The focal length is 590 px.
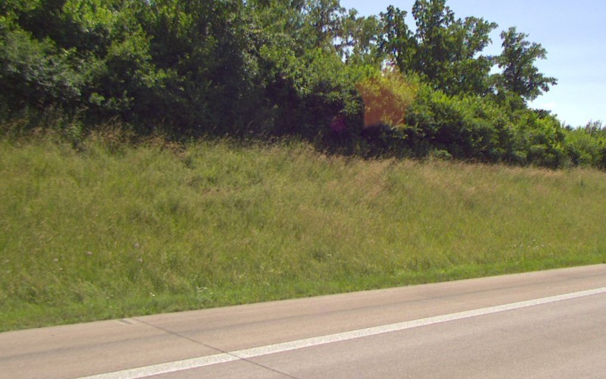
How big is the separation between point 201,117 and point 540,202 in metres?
15.8

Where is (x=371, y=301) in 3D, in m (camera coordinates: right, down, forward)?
(1.12, 1.76, 9.54)

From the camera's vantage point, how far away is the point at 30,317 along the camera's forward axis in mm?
8215

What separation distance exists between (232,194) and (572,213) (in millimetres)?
17472

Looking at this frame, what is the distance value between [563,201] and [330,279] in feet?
65.4

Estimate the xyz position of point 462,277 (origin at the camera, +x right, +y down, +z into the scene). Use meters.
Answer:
(3.56, 1.90, 12.98)

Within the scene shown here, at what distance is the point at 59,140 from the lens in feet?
53.2

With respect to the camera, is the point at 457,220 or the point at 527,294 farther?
the point at 457,220

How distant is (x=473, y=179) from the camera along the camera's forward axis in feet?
85.7

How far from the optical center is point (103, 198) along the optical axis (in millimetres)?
14017

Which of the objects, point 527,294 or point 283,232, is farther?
point 283,232

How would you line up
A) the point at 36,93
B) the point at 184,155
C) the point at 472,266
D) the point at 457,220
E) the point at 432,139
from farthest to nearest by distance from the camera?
1. the point at 432,139
2. the point at 457,220
3. the point at 184,155
4. the point at 36,93
5. the point at 472,266

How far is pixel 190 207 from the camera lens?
14945mm

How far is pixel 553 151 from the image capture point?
3524 cm

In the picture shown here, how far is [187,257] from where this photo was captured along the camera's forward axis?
12.5m

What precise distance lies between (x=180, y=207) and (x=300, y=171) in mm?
5891

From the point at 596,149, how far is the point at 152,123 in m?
33.5

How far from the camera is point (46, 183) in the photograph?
13574 millimetres

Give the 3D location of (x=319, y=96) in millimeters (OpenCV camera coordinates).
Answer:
(687, -3520, 23518)

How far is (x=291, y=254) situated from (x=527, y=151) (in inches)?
868

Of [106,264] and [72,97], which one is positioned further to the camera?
[72,97]

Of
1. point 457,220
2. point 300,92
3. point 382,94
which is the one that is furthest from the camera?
point 382,94

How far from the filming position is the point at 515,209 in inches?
954
